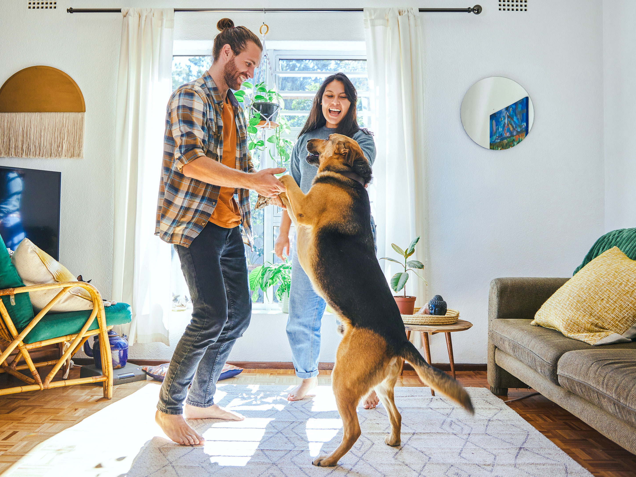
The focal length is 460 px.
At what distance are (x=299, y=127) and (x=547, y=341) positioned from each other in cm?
245

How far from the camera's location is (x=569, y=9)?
347 centimetres

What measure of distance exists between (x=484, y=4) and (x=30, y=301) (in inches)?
144

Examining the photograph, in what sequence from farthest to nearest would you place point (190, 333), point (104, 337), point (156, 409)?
1. point (104, 337)
2. point (156, 409)
3. point (190, 333)

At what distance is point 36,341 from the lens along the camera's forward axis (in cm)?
244

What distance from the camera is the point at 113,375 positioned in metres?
2.88

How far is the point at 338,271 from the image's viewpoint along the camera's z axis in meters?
1.60

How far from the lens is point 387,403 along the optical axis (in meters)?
1.74

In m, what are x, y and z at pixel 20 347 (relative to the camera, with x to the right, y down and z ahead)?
(-1.52, 0.56, 2.36)

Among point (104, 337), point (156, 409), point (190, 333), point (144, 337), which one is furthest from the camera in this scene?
point (144, 337)

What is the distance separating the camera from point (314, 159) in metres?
1.91

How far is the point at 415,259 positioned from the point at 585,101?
178 cm

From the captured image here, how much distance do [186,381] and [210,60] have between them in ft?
9.08

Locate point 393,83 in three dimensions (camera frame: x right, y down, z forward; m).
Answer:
(0.56, -1.15, 3.39)

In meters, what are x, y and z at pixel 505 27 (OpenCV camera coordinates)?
(1.43, -1.61, 3.48)

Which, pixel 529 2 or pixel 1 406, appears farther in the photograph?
pixel 529 2

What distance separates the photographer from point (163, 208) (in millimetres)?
1840

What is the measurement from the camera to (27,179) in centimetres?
325

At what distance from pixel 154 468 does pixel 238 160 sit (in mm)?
1284

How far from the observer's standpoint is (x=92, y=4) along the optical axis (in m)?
3.56

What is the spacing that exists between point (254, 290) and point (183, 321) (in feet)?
2.02

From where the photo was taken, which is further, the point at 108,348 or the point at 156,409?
the point at 108,348

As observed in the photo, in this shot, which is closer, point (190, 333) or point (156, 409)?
point (190, 333)
